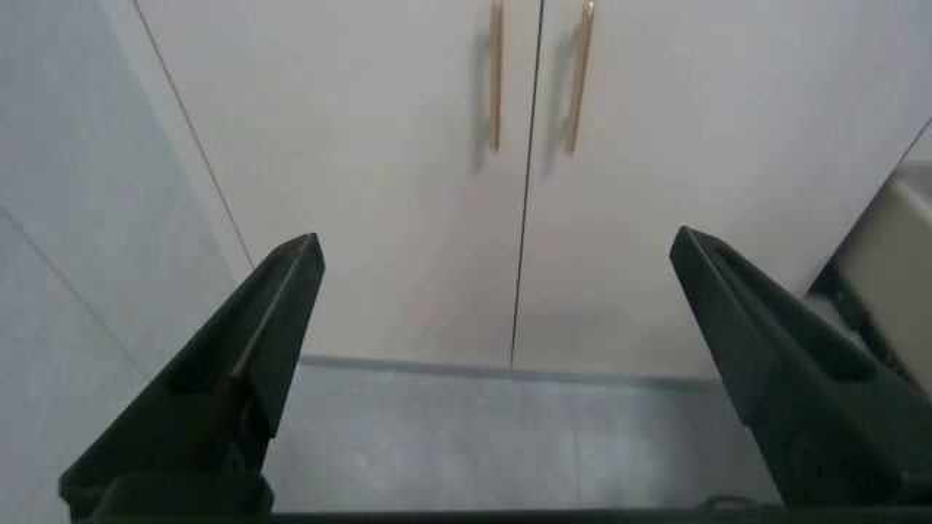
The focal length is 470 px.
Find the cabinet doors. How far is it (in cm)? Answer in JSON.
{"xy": [656, 189], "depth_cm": 53.5}
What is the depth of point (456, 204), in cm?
58.0
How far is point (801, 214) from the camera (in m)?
0.536
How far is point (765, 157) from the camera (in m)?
0.492
